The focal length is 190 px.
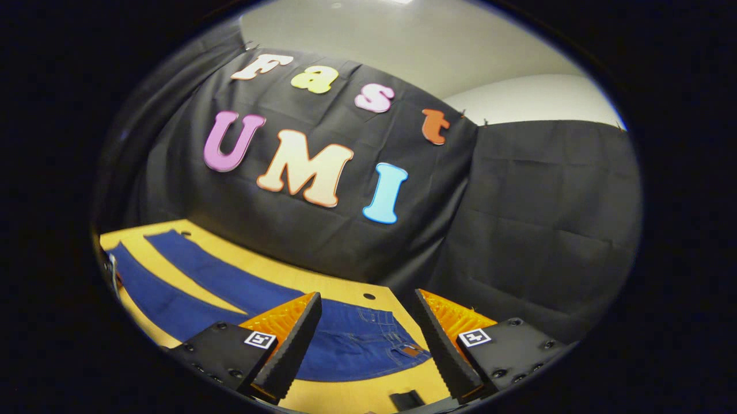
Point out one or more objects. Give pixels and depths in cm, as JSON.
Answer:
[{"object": "cloth wall", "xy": [518, 201], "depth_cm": 68.6}, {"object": "waist", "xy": [396, 338], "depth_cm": 41.3}]

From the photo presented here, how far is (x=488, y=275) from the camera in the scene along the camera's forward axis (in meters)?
0.71

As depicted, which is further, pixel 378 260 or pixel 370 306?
pixel 378 260

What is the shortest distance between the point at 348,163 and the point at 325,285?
58.1cm

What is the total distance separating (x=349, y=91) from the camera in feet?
2.30

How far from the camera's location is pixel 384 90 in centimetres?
75.5

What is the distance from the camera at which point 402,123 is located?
810 millimetres

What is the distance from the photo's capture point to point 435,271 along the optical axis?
0.98 m

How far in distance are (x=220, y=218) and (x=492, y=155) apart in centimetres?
146.9

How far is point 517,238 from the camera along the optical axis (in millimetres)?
643

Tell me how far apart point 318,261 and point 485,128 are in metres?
1.35

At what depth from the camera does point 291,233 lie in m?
0.70

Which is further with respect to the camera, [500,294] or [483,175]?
[483,175]

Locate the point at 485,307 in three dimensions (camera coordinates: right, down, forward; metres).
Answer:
(0.561, 0.528, 0.644)

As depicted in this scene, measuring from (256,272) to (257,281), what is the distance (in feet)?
0.25

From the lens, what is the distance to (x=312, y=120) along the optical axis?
0.67m

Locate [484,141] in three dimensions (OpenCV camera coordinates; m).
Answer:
(0.741, -0.515, 0.933)
